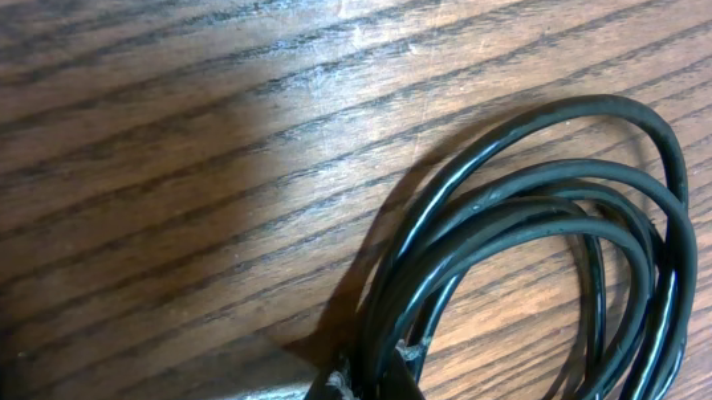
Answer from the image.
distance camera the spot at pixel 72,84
The depth is 6.9 cm.
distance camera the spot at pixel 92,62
The depth is 6.9 cm.
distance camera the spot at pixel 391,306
The depth is 8.8 cm.
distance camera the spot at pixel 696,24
The depth is 11.4 cm.
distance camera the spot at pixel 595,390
The depth is 12.1 cm.
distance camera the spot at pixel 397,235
The depth is 9.3 cm.
